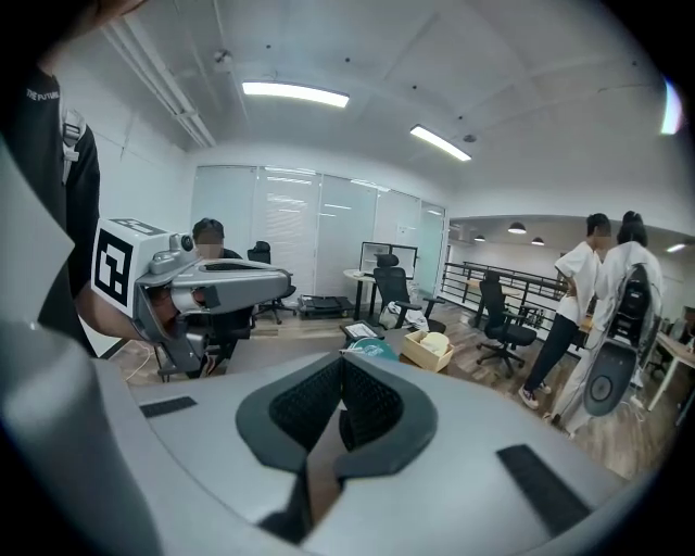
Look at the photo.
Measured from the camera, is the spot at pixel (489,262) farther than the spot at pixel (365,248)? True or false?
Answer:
True
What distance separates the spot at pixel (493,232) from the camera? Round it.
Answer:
Looking through the camera, the spot at pixel (493,232) is about 3.9 meters away.
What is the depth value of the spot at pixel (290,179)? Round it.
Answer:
Looking through the camera, the spot at pixel (290,179) is about 2.5 meters away.
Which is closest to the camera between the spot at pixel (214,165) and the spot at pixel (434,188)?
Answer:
Measured from the camera, the closer of the spot at pixel (214,165) and the spot at pixel (434,188) is the spot at pixel (214,165).
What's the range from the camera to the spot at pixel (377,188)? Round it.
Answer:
The distance between the lens and the spot at pixel (377,188) is 3.0 meters.
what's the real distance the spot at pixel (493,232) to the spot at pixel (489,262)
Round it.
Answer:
A string stretched from the spot at pixel (493,232) to the spot at pixel (489,262) would measure 0.9 meters.
